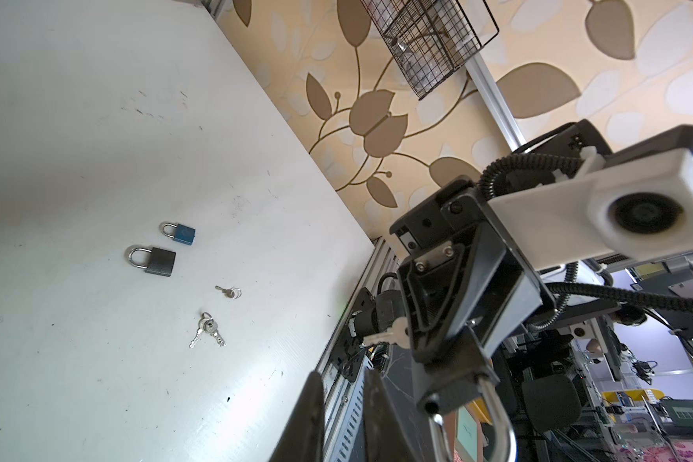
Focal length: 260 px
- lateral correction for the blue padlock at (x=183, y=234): left
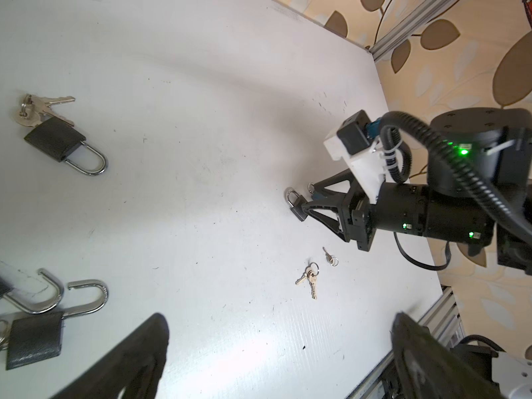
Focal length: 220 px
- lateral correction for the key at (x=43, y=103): left
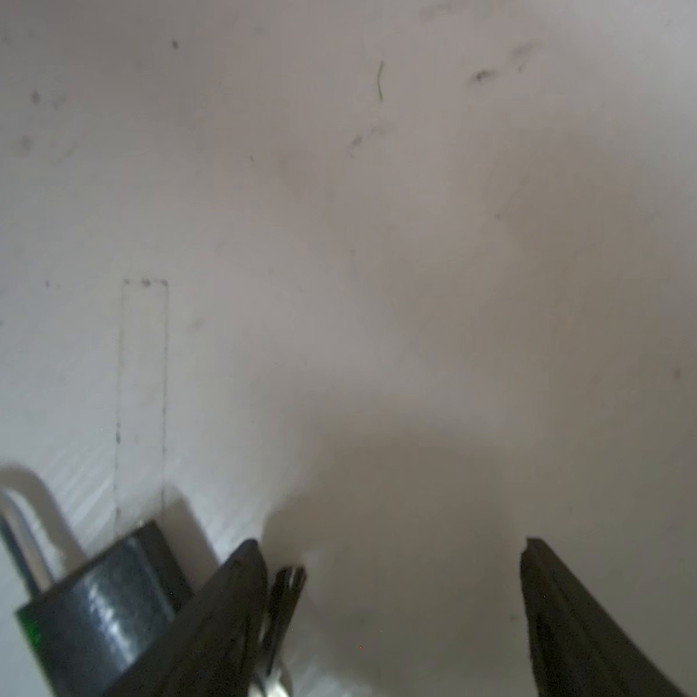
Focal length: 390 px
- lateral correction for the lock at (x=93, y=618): left
